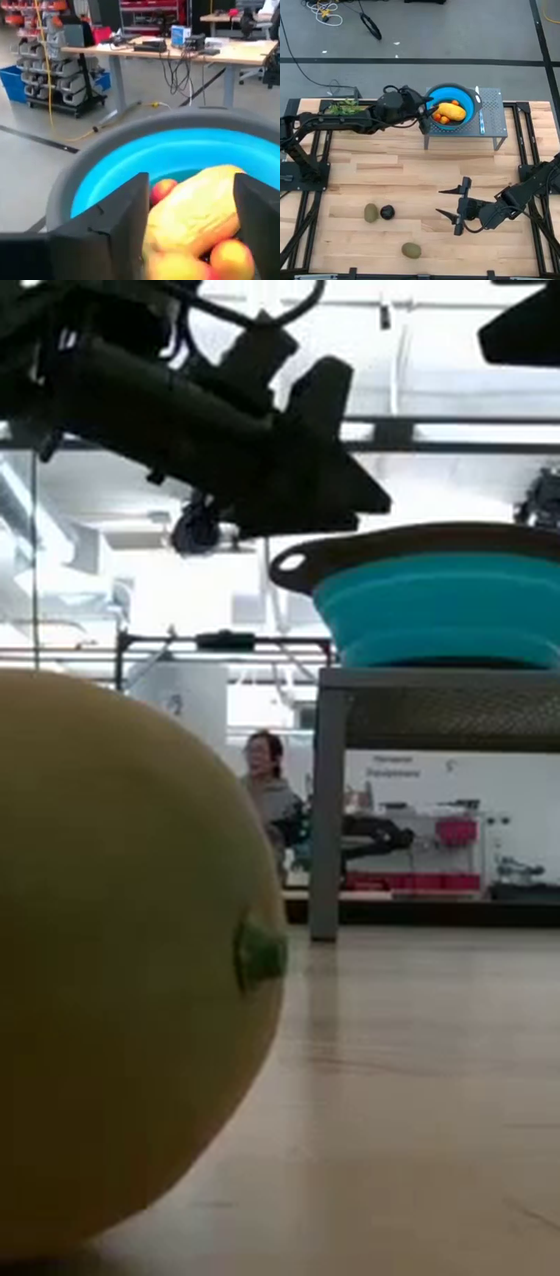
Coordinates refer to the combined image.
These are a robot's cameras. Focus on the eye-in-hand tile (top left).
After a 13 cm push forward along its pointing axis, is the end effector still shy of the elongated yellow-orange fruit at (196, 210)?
No
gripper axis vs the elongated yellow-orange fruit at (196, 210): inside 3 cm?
No
